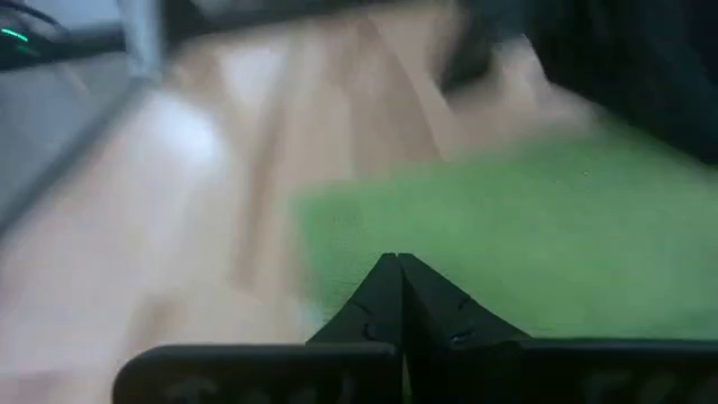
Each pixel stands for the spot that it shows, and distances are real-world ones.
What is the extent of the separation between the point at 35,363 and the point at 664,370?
18.5 centimetres

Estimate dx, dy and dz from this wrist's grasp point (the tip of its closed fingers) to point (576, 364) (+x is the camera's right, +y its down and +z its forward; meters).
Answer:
(0.010, -0.003, -0.075)

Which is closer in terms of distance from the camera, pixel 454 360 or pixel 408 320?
pixel 454 360

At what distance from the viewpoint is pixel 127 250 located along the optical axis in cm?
17.4

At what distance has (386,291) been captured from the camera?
0.255ft

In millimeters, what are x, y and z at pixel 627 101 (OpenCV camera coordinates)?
(111, -42, 149)

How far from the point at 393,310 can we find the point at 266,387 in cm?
3.7

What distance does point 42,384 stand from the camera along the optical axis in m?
0.127

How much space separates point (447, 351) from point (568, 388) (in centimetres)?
2.7

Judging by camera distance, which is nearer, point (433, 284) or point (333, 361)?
point (333, 361)

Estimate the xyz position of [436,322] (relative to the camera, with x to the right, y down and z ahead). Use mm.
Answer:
(14, 22, 65)

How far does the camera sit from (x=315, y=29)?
0.401m

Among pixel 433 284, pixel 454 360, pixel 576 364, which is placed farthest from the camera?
pixel 433 284

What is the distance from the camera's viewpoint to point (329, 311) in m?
0.133

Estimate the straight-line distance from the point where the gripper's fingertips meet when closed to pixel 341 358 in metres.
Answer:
0.076

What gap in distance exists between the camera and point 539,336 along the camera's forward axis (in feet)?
0.379

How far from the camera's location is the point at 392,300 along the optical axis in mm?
74

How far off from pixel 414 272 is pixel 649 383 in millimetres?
56

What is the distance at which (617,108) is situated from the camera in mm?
154

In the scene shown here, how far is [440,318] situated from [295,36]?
15.52 inches

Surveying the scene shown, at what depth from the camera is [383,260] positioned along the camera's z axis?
97mm

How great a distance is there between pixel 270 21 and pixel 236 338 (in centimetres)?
39.6

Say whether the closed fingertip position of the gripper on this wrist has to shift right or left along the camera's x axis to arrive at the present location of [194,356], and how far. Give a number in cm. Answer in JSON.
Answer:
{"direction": "left", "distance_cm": 2.6}

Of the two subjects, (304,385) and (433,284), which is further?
(433,284)

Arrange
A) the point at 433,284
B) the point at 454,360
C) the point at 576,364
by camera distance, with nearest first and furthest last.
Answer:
the point at 576,364 → the point at 454,360 → the point at 433,284

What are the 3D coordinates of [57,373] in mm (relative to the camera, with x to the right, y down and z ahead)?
(-108, 61, 129)
